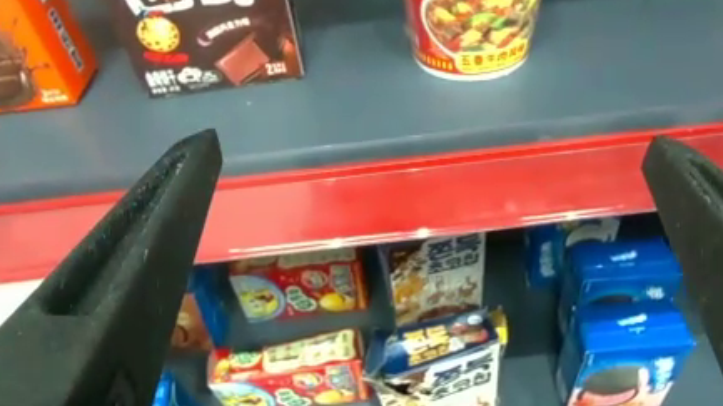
Of the two, point x=648, y=396 and point x=127, y=268, the one nearest the camera is point x=127, y=268.
Of point x=396, y=15 and point x=483, y=47, the one with the larger depth is point x=396, y=15.
Looking through the camera, point x=364, y=151 is about 27 cm away.
The camera is separated from point x=34, y=187 by 28 cm.
Measured point to point, point x=648, y=396 and point x=466, y=326 are 21 cm apart.
The camera sees point x=466, y=326 at a depth of 48 cm.
